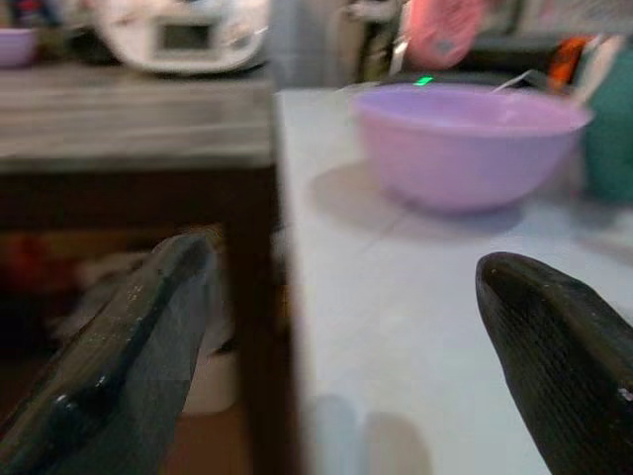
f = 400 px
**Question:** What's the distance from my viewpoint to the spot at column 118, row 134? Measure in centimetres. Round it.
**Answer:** 41

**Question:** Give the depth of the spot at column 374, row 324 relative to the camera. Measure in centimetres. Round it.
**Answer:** 17

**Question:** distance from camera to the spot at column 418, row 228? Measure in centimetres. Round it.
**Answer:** 25

